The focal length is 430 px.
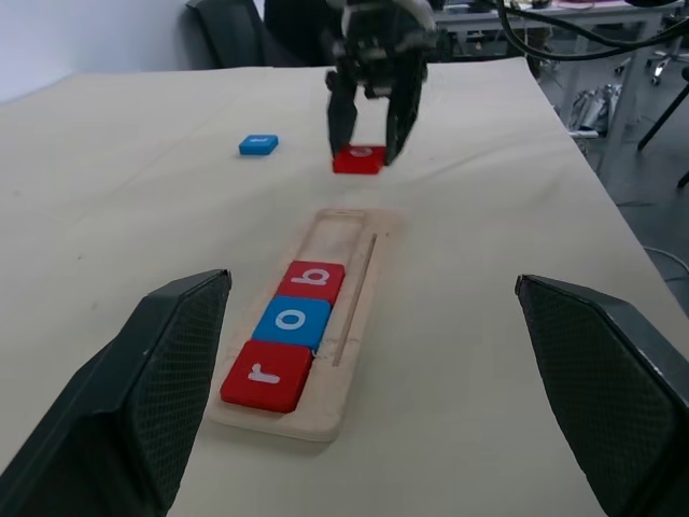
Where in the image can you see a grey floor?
[646,194]

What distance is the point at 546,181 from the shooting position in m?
0.34

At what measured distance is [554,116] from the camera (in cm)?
45.4

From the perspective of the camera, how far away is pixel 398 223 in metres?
0.30

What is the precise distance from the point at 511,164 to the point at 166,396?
0.36 m

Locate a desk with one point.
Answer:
(560, 11)

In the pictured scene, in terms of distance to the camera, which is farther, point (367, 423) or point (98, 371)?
point (367, 423)

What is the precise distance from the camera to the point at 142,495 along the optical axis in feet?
0.21

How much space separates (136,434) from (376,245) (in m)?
0.22

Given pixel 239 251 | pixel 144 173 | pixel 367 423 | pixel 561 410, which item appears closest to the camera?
pixel 561 410

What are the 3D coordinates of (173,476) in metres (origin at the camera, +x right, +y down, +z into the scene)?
(-0.029, 0.036, 0.070)

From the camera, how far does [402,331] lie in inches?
8.72

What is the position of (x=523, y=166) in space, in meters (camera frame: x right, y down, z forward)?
(0.154, -0.082, 0.363)

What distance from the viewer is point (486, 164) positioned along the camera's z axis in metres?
0.37

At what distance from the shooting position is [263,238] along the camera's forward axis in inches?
11.45

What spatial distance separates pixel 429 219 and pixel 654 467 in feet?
0.82

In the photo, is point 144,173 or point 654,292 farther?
point 144,173

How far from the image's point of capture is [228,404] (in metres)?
0.17

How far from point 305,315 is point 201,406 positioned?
12.3 cm
